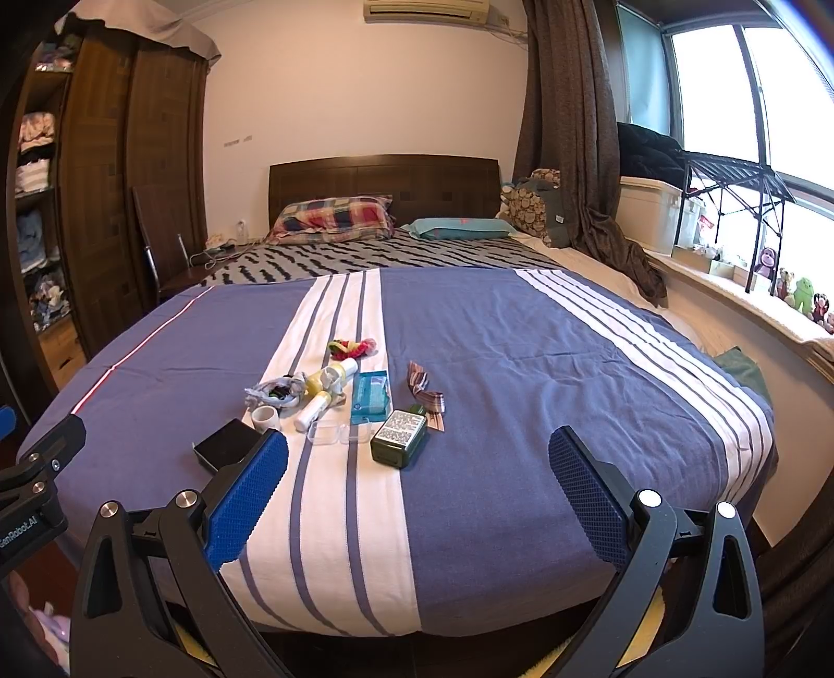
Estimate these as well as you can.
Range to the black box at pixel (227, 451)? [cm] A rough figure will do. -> Around 29 centimetres
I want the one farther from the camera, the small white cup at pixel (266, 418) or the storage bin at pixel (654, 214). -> The storage bin
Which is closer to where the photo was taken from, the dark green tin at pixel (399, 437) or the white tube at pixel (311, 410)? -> The dark green tin
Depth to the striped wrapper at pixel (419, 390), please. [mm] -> Around 397 millimetres
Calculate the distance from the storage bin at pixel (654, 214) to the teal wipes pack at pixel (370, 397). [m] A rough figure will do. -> Around 1.36 metres
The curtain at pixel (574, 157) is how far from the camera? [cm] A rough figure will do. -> Around 127 centimetres
